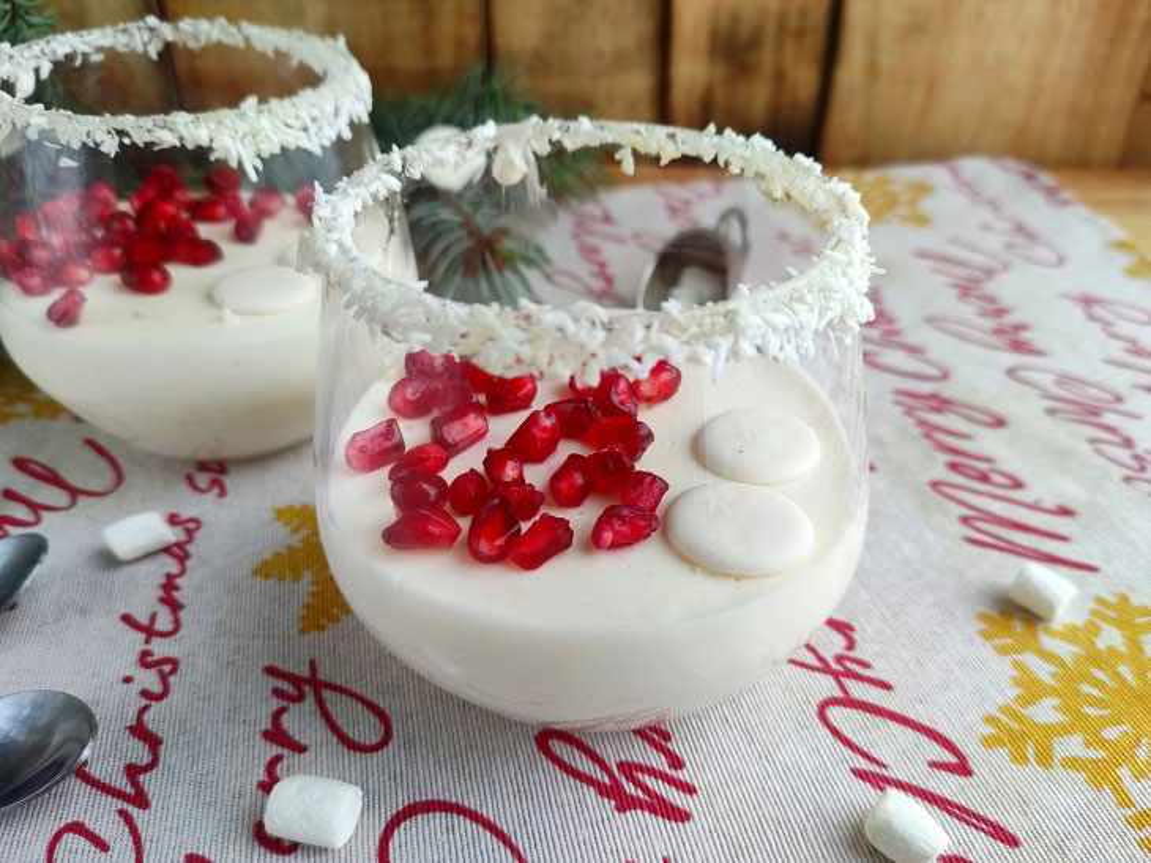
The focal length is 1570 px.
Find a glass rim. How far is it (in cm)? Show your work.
Pixel: (588, 321)
Opposite edges: (305, 254), (872, 268)
Size in the image = √((872 − 305)² + (268 − 254)²) = 567 px
Real size ≈ 8.1 cm
Distance = focal length × real size / size in the image = 1570 × 8.1 / 567 = 22.4 cm
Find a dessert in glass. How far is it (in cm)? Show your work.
Pixel: (590, 436)
Opposite edges: (316, 218), (822, 620)
Size in the image = √((822 − 316)² + (620 − 218)²) = 646 px
Real size ≈ 9.8 cm
Distance = focal length × real size / size in the image = 1570 × 9.8 / 646 = 23.8 cm
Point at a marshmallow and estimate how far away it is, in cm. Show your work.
Pixel: (312, 811)
Opposite edges: (264, 810), (358, 811)
Size in the image = √((358 − 264)² + (811 − 810)²) = 94 px
Real size ≈ 1.4 cm
Distance = focal length × real size / size in the image = 1570 × 1.4 / 94 = 23.4 cm
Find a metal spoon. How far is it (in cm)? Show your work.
Pixel: (697, 264)
Opposite edges: (636, 306), (746, 229)
Size in the image = √((746 − 636)² + (306 − 229)²) = 134 px
Real size ≈ 3.2 cm
Distance = focal length × real size / size in the image = 1570 × 3.2 / 134 = 37.5 cm
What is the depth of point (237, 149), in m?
0.289
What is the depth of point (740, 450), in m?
0.248
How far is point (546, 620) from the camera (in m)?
0.226
